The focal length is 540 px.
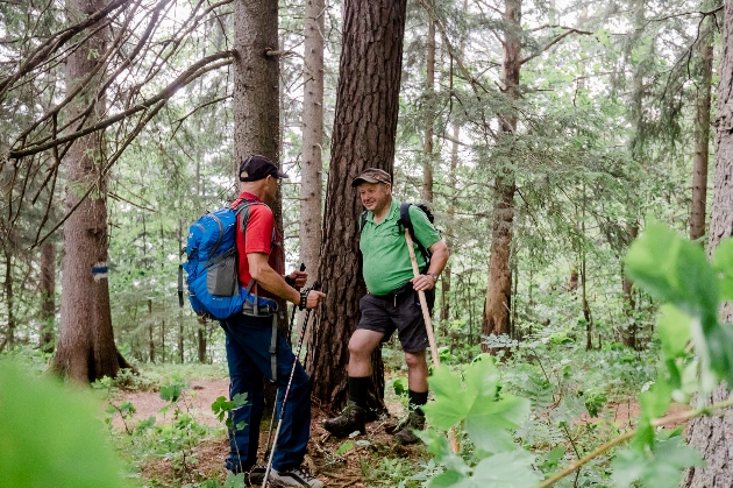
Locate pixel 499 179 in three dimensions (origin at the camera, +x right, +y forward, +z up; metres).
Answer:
(2.33, 9.41, 1.11)

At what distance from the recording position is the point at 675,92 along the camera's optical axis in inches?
306

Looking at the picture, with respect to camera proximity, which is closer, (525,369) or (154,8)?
(525,369)

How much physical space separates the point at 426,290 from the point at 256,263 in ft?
4.53

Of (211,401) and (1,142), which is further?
(211,401)

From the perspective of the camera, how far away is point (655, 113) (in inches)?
353

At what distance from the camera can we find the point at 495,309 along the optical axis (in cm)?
1129

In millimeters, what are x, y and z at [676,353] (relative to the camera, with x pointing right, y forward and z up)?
(232, 394, -82)

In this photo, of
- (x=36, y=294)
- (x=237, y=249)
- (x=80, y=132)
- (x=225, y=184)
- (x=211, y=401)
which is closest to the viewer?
(x=237, y=249)

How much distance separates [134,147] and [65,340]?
12.9 ft

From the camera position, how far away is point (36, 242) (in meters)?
4.26

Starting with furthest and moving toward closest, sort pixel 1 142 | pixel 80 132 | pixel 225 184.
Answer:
pixel 225 184
pixel 1 142
pixel 80 132

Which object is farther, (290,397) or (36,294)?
(36,294)

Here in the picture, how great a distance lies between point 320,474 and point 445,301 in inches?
510

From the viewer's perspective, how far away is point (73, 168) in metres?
7.61

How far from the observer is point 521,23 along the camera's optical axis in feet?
45.2

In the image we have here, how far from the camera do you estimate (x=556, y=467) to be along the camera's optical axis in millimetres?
2829

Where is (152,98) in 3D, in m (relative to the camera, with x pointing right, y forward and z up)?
(-1.82, 4.75, 1.24)

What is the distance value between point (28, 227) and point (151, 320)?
3.95m

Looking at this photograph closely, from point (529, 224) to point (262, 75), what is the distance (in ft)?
17.9

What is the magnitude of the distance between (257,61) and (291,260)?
11944 millimetres

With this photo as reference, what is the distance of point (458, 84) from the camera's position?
13.2 meters

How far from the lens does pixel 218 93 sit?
29.2 feet
